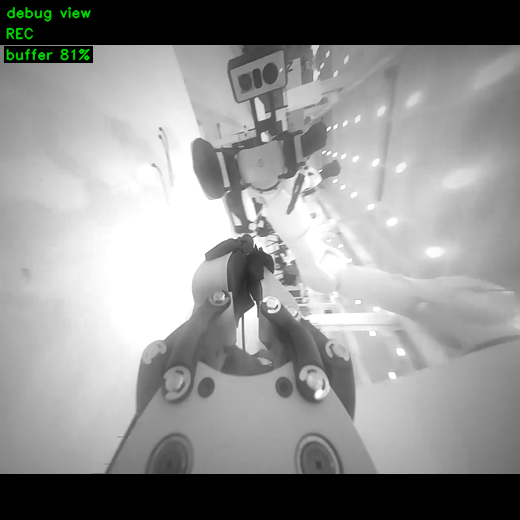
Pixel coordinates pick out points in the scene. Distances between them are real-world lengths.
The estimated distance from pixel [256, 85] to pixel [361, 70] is twenty-four feet.
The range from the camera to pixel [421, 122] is fourteen feet.
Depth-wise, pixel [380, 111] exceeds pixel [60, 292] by fifteen feet.
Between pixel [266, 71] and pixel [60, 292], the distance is one foot.
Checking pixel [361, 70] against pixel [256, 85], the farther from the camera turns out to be pixel [361, 70].
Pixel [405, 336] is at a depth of sixteen feet.
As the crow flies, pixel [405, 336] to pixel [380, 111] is twenty feet.
